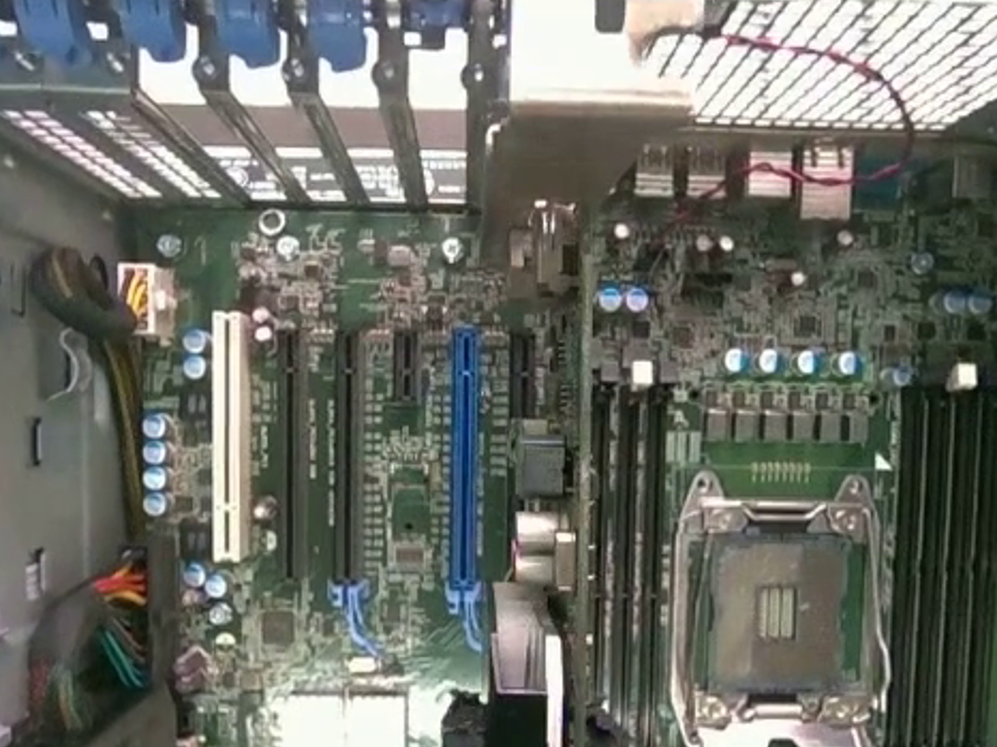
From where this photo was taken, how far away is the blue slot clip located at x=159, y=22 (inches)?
I'd say 7 in.
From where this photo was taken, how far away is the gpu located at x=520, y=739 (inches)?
I'd say 5 in.
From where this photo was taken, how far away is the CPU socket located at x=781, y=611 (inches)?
I'd say 12 in.
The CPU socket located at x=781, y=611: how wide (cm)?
The CPU socket located at x=781, y=611: about 8 cm.
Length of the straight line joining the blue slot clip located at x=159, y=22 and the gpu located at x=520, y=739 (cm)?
Somewhere around 16 cm.
